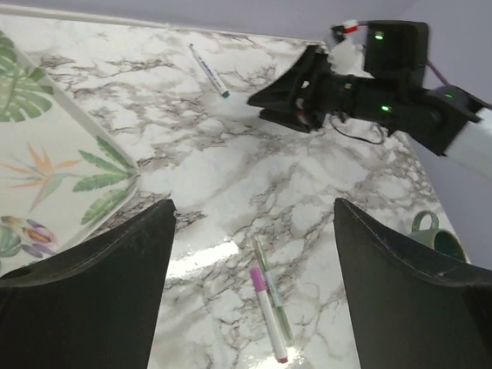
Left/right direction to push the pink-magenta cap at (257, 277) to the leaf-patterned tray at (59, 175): left.
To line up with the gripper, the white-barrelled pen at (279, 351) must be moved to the left in this image.
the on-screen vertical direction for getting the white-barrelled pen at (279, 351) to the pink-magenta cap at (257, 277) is up
